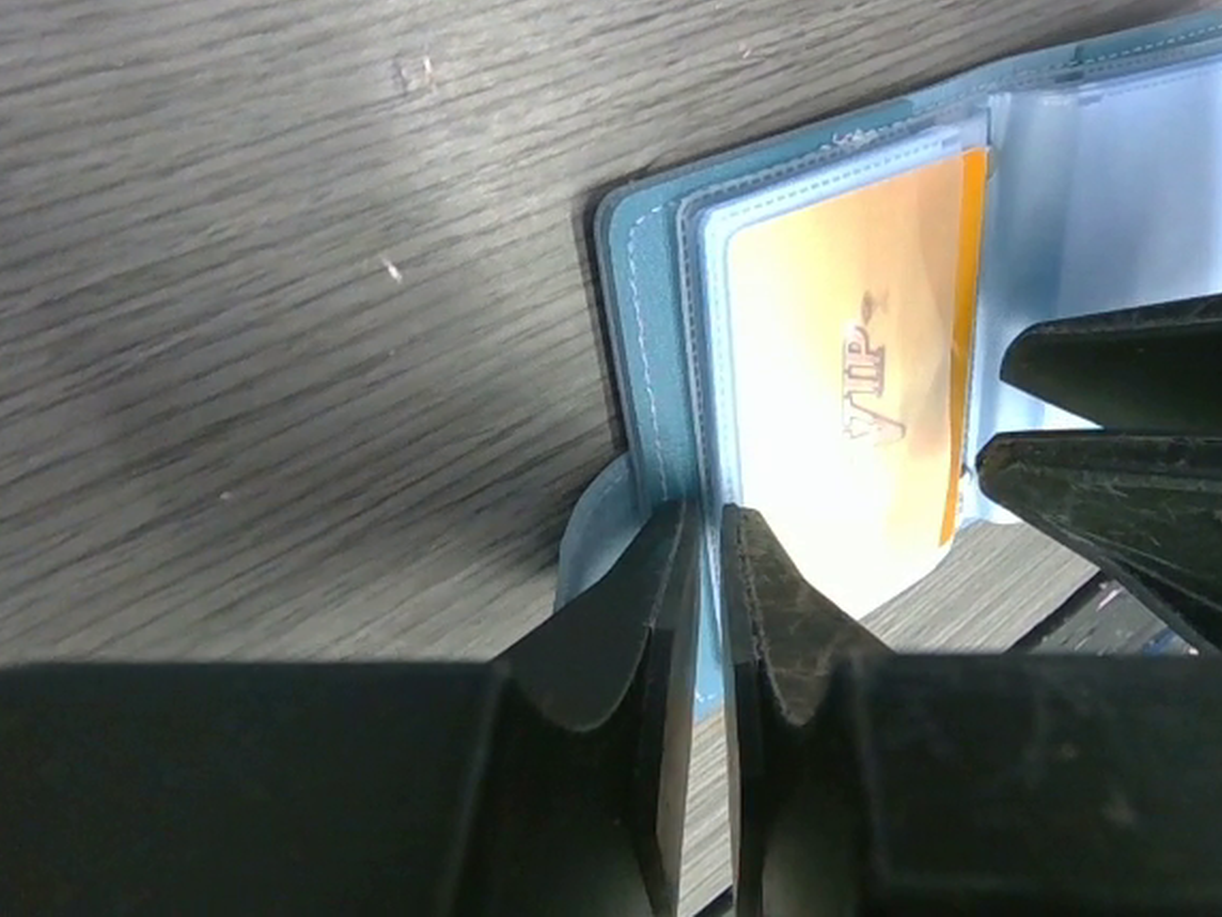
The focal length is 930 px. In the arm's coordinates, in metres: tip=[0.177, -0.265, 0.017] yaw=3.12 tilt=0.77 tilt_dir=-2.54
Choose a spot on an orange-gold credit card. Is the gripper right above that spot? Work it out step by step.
Orange-gold credit card: pixel (849, 270)
Going straight down, the gripper lands at: (673, 500)
Gap right in the image ≈ 0.027 m
Gap up in the image ≈ 0.038 m
Image right, in the arm's axes = (cos(yaw), sin(yaw)) = (cos(3.12), sin(3.12)) = (-1.000, 0.022)
Image up, in the arm's axes = (-sin(yaw), cos(yaw)) = (-0.022, -1.000)
Move = gap right · image right + gap up · image up = 0.027 · (-1.000, 0.022) + 0.038 · (-0.022, -1.000) = (-0.028, -0.037) m
Target = tip + move = (0.177, -0.265) + (-0.028, -0.037) = (0.149, -0.302) m
Distance to move = √((-0.028)² + (-0.037)²) = 0.046 m
Lined up (within 0.02 m)? 0.046 ≥ 0.02, so no
